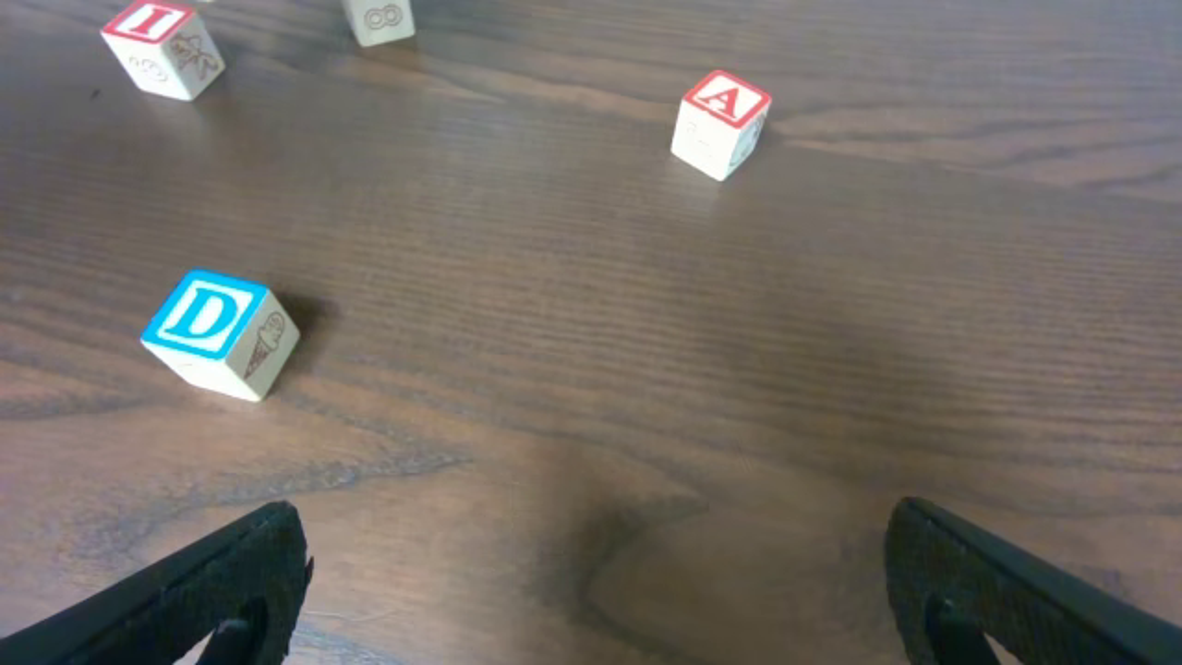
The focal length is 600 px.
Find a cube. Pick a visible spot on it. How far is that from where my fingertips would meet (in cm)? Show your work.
Where the fingertips would meet: at (584, 550), depth ~ 9.5 cm
Cube: at (224, 335), depth ~ 18.9 cm
Ahead = object depth - fingertip depth = 18.9 - 9.5 = 9.4 cm
Right of the fingertips ~ -11.4 cm
Down from the fingertips ~ -3.3 cm
Straight-line distance = sqrt(ahead**2 + right**2 + down**2) = sqrt(9.4**2 + (-11.4)**2 + (-3.3)**2) = 15.1 cm
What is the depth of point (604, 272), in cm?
24.6
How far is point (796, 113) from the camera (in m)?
0.303
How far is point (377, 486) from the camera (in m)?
0.197
